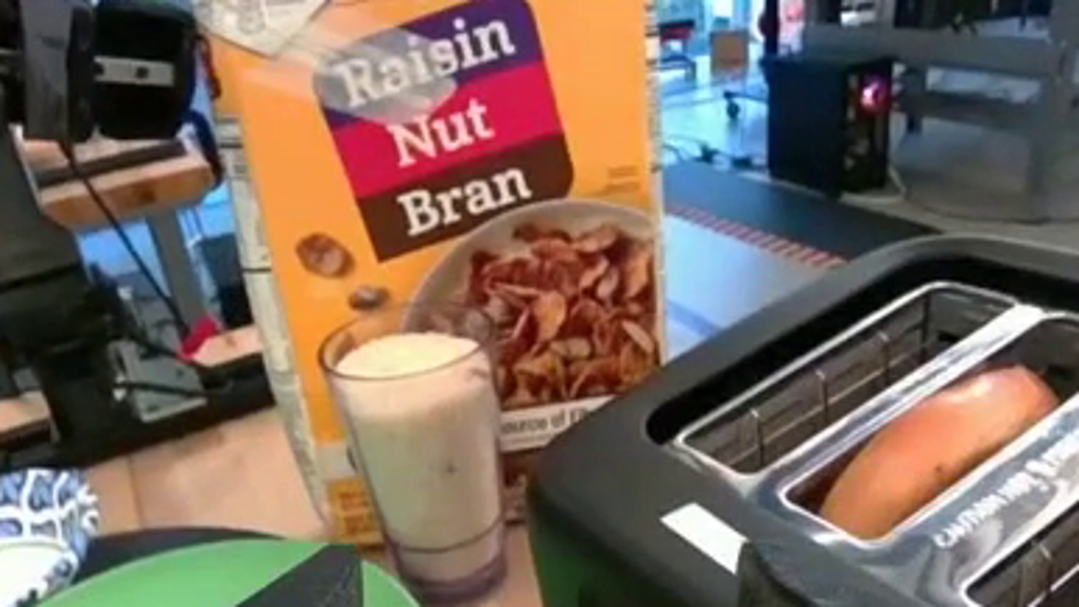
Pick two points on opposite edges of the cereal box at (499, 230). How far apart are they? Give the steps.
Actual span: about 21.9 cm
Opposite edges: (243, 270), (658, 206)
Span in pixels = sqrt((658 - 243)^2 + (270 - 206)^2) = 420 px
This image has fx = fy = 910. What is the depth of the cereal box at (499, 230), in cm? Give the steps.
Depth = focal length * actual span / span in pixels = 910 * 21.9 / 420 = 47.5 cm
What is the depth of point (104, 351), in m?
0.670
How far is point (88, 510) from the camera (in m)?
0.538
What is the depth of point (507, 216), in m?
0.476
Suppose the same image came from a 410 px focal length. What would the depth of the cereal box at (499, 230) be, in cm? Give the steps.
Depth = focal length * actual span / span in pixels = 410 * 21.9 / 420 = 21.4 cm
